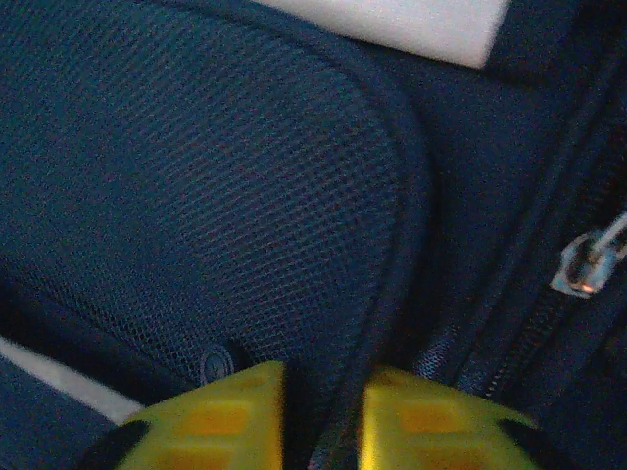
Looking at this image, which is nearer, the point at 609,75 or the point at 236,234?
the point at 609,75

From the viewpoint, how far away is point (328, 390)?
0.257 feet

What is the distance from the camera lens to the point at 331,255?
0.087 metres

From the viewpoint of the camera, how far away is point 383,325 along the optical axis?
8.0 centimetres

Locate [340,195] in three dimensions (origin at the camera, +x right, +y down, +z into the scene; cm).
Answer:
(0.6, -1.0, 8.6)

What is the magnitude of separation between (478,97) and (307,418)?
0.077 m

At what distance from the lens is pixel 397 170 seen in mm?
80

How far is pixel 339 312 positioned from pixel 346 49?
0.187 ft

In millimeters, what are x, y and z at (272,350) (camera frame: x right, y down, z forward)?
(-10, 28, 95)

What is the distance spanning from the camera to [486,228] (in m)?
0.086

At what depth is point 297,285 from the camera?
3.60 inches

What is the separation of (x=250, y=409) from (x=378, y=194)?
49 millimetres

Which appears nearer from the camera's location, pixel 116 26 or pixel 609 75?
pixel 609 75

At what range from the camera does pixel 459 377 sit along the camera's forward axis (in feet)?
0.296

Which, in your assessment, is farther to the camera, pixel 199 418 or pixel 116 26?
pixel 116 26

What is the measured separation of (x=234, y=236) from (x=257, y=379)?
38 millimetres

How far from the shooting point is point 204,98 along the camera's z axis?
0.307 ft

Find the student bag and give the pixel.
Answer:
(196, 195)
